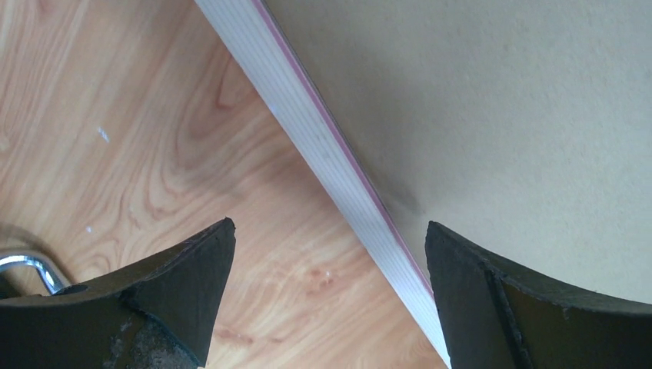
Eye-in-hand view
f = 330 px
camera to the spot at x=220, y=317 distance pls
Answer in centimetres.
Its depth is about 22.5 centimetres.
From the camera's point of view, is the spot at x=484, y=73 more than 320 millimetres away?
no
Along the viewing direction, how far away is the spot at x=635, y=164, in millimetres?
Around 151 millimetres.
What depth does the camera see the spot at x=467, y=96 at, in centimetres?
Looks like 13.6 centimetres.
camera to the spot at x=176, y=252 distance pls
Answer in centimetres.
I'd say 10.1 centimetres.
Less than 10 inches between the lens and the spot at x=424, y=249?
yes
